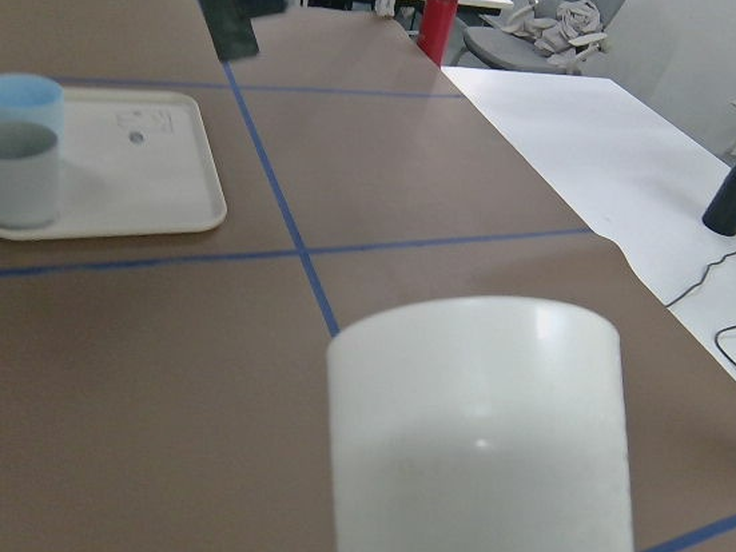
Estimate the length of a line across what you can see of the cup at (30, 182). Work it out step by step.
True span ≈ 9.1 cm
Edges: (30, 122), (30, 227)
Span in pixels = 227 - 122 = 105 px
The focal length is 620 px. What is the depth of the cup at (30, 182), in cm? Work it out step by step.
Distance = focal length × true span / span in pixels = 620 × 9.1 / 105 = 53.7 cm
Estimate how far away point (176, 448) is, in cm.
42.8
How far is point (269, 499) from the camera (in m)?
0.42
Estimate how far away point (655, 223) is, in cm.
109.1
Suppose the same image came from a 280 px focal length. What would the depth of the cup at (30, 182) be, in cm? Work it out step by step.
Distance = focal length × true span / span in pixels = 280 × 9.1 / 105 = 24.3 cm
